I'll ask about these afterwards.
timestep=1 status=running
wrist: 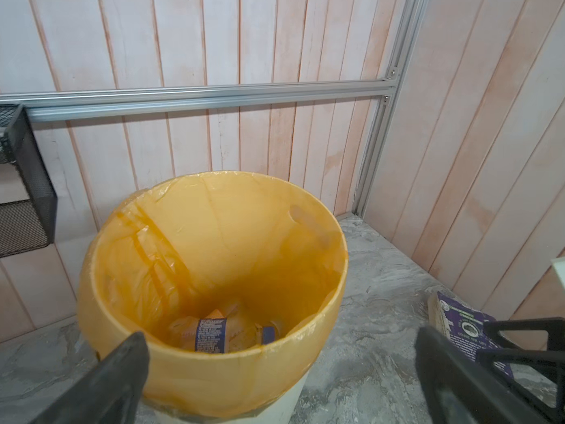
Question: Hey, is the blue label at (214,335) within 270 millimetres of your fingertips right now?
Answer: No

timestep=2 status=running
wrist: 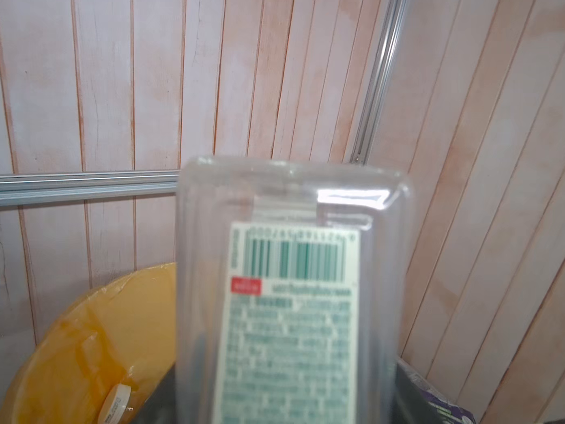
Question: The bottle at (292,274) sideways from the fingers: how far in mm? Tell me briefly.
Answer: Taken left-right from the claw, the bottle at (292,274) is located 3 millimetres to the right.

